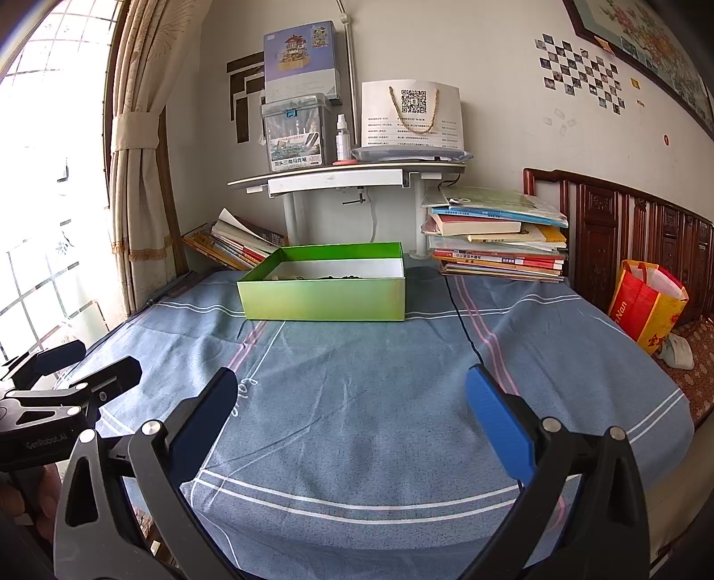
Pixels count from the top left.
Input: How much more remote from the camera is pixel (577, 188) than pixel (421, 449) (centimeters)? No need to be exact.
Output: 38 cm
